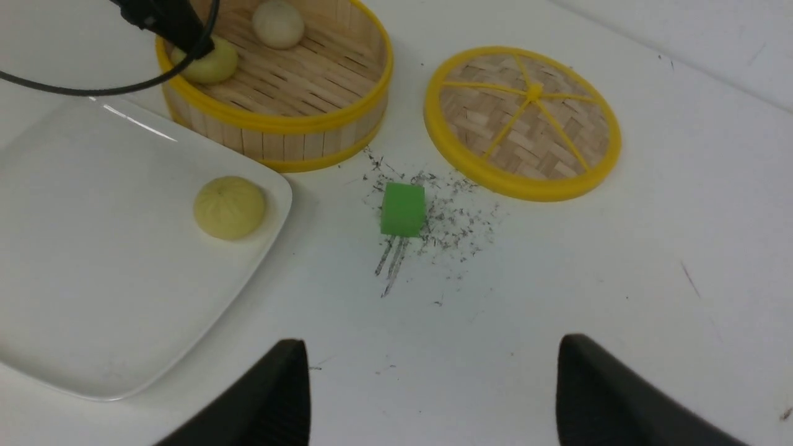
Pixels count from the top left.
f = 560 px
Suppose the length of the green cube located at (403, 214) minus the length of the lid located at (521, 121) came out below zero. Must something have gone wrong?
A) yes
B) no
B)
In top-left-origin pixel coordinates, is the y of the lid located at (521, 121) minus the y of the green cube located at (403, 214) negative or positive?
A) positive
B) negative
B)
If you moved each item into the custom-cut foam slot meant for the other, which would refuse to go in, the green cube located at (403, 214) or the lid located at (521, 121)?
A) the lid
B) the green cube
A)
